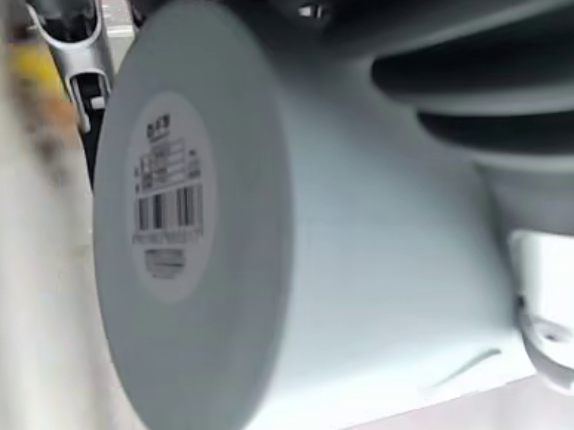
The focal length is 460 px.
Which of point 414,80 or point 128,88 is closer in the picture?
point 414,80

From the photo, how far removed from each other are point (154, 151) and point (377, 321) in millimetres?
49

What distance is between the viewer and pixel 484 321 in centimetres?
7.7

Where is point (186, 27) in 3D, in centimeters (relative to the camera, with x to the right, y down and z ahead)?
(-1.7, -3.0, 7.6)

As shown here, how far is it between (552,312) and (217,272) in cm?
5.3

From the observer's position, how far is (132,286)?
0.09 m

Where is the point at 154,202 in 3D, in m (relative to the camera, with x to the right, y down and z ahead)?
(-0.025, -0.002, 0.084)

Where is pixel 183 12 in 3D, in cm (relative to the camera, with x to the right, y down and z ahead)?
(-1.7, -3.3, 7.7)

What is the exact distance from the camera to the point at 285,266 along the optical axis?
2.29 inches

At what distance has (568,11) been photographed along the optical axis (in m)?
0.05

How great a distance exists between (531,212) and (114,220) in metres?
0.08

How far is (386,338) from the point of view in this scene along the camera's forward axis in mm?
66

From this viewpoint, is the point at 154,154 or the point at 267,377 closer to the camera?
the point at 267,377

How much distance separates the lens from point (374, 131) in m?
0.07

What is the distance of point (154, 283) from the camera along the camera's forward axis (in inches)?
3.29

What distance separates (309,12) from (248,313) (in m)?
0.04

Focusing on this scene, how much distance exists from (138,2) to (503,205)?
0.229 feet

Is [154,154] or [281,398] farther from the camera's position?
[154,154]

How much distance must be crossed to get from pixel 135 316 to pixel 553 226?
0.07 m

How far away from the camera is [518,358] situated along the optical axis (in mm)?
86

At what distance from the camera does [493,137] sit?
5.9 centimetres
